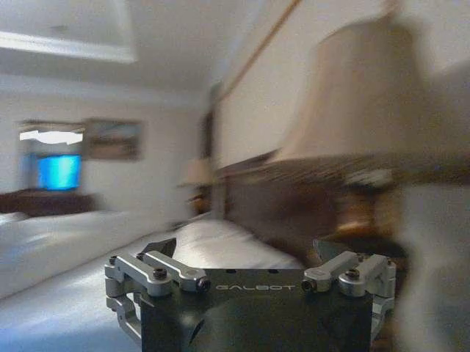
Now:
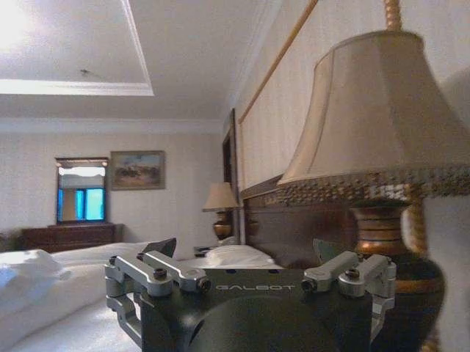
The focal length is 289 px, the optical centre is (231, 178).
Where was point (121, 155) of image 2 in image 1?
[97, 123]
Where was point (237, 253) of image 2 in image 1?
[216, 228]
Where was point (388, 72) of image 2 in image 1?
[387, 61]
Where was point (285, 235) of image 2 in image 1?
[262, 213]
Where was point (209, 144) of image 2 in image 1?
[189, 119]
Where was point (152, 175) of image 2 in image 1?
[128, 146]
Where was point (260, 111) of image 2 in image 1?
[245, 89]
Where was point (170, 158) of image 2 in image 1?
[148, 130]
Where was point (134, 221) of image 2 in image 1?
[107, 191]
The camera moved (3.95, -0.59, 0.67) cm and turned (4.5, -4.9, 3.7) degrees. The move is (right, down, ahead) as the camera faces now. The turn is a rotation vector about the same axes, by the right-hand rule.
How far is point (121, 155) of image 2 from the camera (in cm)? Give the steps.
Same point in image 1: (97, 123)
Lens distortion: small
Without the rotation = (97, 123) rotated by (-4.5, 4.9, -3.7) degrees = (125, 155)
Disparity in x = 125 - 121 = 4 px, too small to triangulate
Depth by eye ≈ 437.2 cm
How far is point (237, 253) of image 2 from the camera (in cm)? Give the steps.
Same point in image 1: (216, 228)
Lens distortion: small
Without the rotation = (216, 228) rotated by (-4.5, 4.9, -3.7) degrees = (245, 252)
Disparity in x = 245 - 237 = 8 px, too small to triangulate
Depth by eye ≈ 211.4 cm
